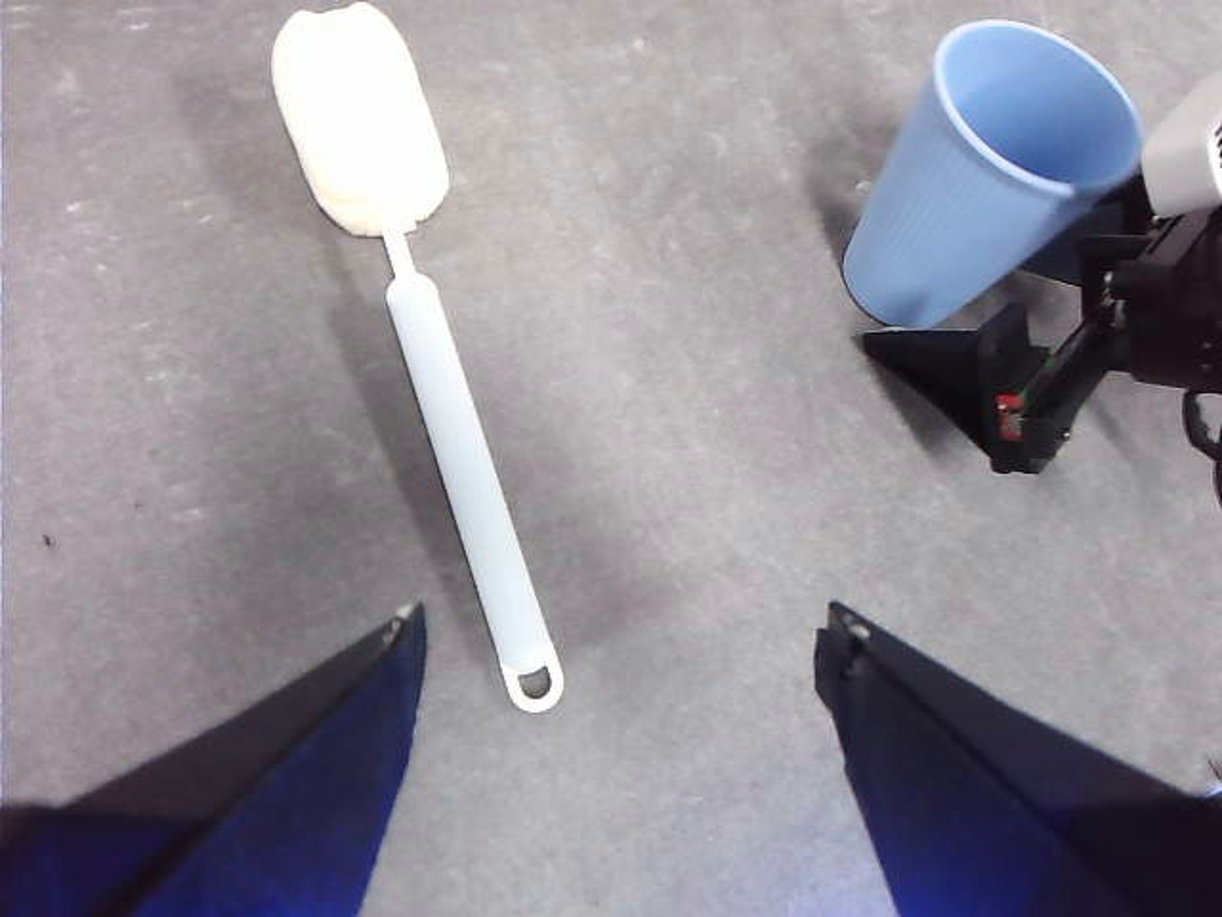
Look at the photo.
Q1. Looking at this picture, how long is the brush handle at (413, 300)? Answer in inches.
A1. Around 6.6 in

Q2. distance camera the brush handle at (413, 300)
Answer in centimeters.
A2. Around 32.2 cm

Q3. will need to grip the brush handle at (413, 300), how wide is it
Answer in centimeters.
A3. Around 1.8 cm

